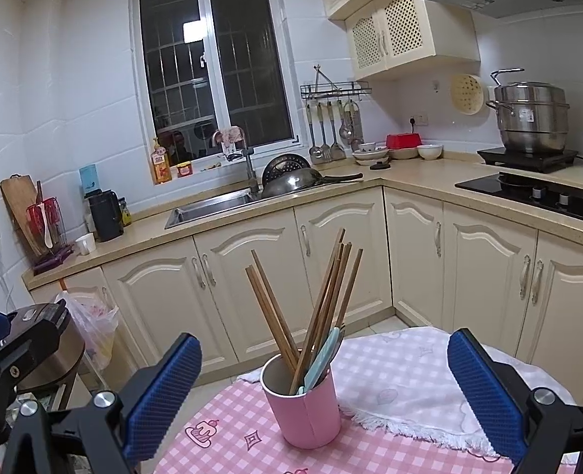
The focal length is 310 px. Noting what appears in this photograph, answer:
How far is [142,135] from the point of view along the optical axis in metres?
1.522

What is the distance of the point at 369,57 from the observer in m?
1.542

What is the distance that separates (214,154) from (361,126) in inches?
36.69

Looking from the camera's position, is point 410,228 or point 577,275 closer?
point 577,275

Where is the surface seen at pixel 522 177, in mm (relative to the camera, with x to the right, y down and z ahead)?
(744, -203, 794)

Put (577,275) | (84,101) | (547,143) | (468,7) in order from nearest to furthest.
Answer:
1. (577,275)
2. (547,143)
3. (468,7)
4. (84,101)

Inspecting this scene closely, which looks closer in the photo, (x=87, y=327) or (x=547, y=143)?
(x=547, y=143)

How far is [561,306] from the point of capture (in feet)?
1.895

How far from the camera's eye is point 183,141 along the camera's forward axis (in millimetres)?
1698

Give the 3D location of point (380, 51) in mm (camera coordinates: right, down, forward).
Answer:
(457, -1018, 1420)

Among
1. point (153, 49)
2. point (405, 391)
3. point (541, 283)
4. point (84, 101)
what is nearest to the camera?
point (405, 391)

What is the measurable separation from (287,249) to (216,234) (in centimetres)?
31.0

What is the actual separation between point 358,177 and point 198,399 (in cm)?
128.1

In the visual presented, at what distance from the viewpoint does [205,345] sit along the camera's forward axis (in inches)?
52.74

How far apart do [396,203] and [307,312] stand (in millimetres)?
655

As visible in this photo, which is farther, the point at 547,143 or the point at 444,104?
the point at 444,104

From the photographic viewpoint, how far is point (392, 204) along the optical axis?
1.332m

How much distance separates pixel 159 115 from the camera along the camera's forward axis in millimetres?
1609

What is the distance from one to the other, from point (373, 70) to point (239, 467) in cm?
183.7

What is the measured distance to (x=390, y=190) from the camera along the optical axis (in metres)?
1.315

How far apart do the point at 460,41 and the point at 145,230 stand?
5.561ft

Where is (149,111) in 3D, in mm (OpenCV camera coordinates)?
(-848, -733, 1579)

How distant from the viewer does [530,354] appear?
0.709 metres
